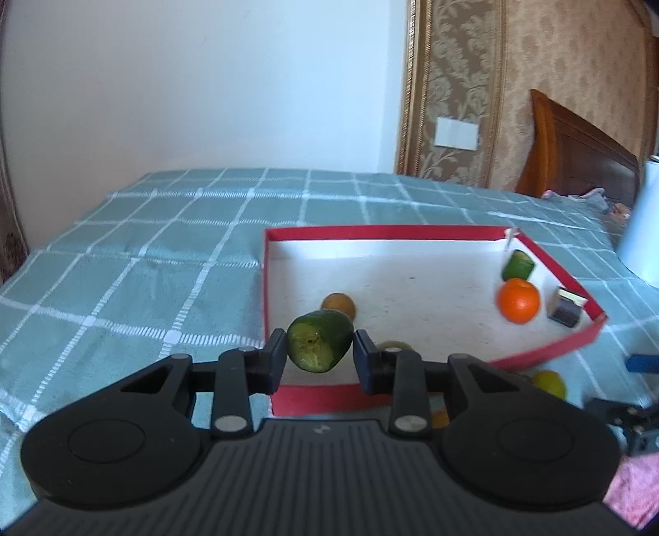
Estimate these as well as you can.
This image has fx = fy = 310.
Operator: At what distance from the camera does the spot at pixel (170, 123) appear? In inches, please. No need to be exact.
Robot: Roughly 27 in.
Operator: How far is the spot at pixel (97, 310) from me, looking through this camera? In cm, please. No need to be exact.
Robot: Estimated at 23 cm.
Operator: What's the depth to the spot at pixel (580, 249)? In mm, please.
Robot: About 405 mm from the camera.
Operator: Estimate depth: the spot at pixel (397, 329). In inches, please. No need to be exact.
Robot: I'd say 9 in.
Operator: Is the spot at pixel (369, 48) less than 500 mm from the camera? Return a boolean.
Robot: False
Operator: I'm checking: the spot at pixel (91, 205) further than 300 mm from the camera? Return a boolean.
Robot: True
